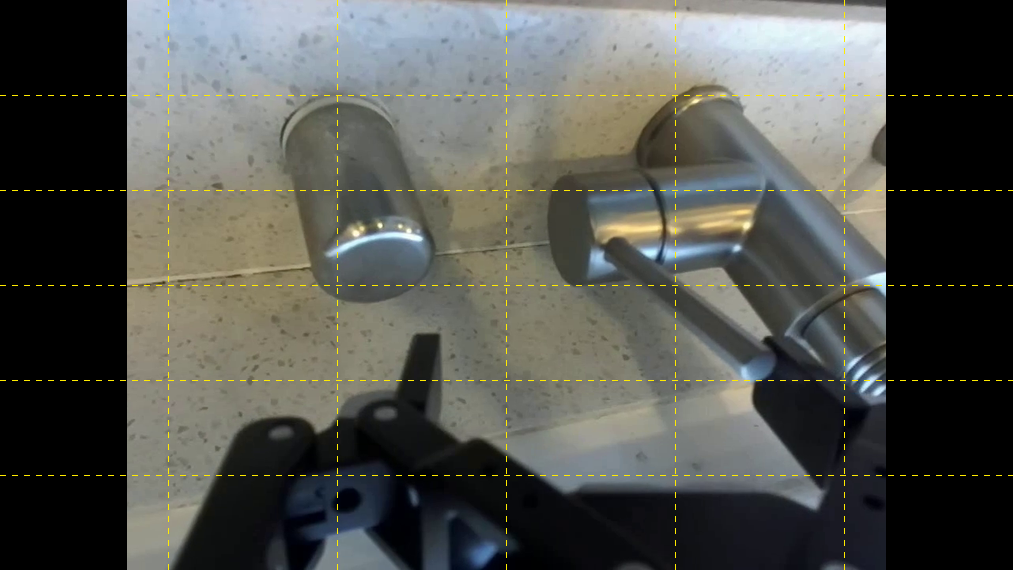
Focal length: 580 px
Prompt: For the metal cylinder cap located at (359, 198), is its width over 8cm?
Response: no

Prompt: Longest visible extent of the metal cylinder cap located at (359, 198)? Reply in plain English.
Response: close to 7.9cm

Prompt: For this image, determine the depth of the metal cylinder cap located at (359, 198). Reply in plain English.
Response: I'd say 19.0cm.

